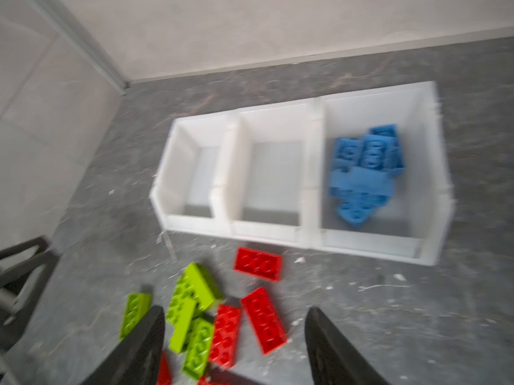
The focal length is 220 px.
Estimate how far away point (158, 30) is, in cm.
52.0
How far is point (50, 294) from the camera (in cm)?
47.0
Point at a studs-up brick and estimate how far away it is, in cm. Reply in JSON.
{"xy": [258, 308], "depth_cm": 27.6}
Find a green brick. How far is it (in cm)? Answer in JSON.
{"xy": [200, 338], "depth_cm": 30.1}
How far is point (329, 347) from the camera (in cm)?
7.1
